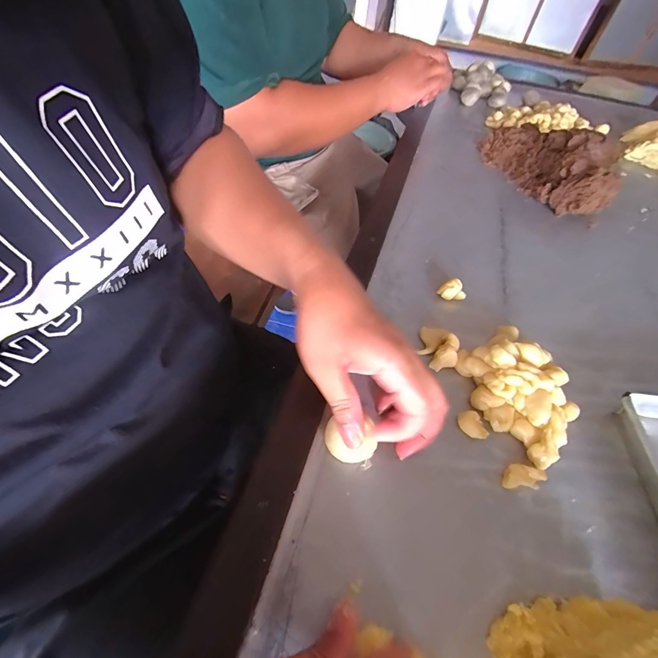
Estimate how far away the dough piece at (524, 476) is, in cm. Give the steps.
Edge pixels: (502, 476), (547, 476)
Actual span: about 3.4 cm
Span in the image = 547 - 502 = 45 px
Focal length: about 330 px
Distance from the camera = focal length * actual span / span in the image = 330 * 3.4 / 45 = 24.9 cm
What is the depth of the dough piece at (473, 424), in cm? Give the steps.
Edge pixels: (466, 410), (481, 439)
Actual span: about 2.8 cm
Span in the image = sqrt((481 - 466)^2 + (439 - 410)^2) = 33 px
Distance from the camera = focal length * actual span / span in the image = 330 * 2.8 / 33 = 28.0 cm
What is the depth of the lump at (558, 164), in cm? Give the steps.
Edge pixels: (483, 162), (619, 175)
Actual span: about 23.3 cm
Span in the image = sqrt((619 - 483)^2 + (175 - 162)^2) = 137 px
Distance from the camera = focal length * actual span / span in the image = 330 * 23.3 / 137 = 56.1 cm
